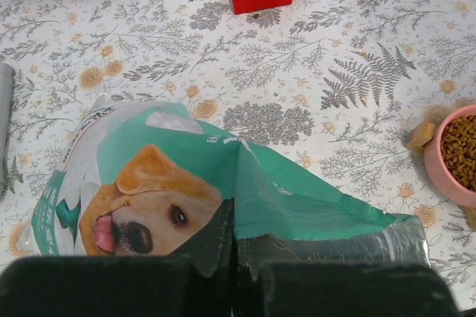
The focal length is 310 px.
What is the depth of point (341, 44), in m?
0.47
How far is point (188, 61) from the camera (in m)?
0.49
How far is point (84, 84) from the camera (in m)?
0.50
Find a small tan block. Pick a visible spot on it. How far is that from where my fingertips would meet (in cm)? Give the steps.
Where the fingertips would meet: at (235, 207), depth ≈ 14.9 cm
Small tan block: at (421, 135), depth ≈ 37.9 cm
Forward = object depth − fingertip depth = 37.9 − 14.9 = 23.0 cm
Right of the fingertips ≈ 22.9 cm
Down from the fingertips ≈ -6.1 cm
Total distance = √(forward² + right² + down²) = √(23.0² + 22.9² + (-6.1)²) = 33.0 cm
